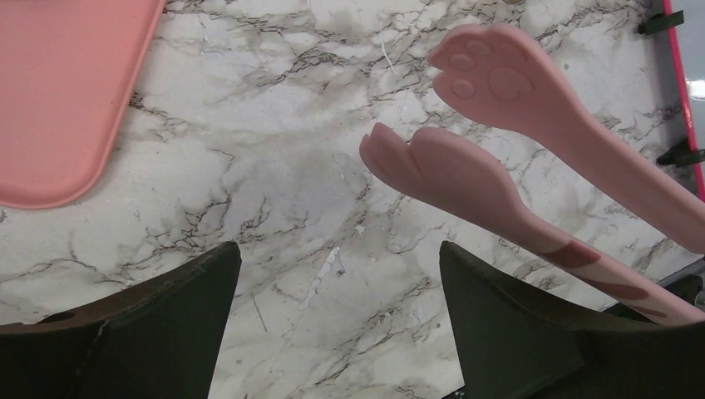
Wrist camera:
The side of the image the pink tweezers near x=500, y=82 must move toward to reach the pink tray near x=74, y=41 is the left.
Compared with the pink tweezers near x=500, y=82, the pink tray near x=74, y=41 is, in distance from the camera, farther.
